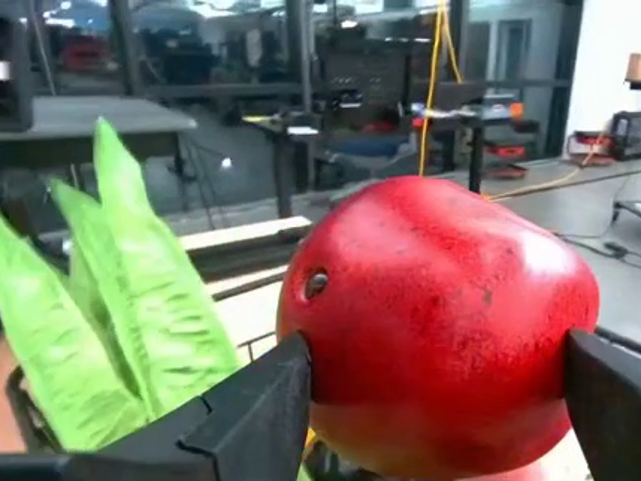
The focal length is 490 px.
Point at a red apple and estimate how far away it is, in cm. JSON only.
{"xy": [440, 323], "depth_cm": 9.4}
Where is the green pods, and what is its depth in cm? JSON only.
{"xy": [132, 312], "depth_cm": 17.7}
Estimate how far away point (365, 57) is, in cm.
216.8
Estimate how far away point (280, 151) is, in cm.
247.0
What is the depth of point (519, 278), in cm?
9.7
